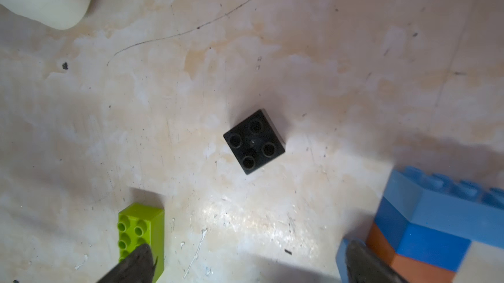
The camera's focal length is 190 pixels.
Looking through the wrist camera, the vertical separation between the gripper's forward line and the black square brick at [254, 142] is 2.9 cm up.
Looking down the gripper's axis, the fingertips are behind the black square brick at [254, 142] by 5.5 cm.
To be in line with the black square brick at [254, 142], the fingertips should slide 0.3 cm right.
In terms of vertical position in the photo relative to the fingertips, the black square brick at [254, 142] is further up.
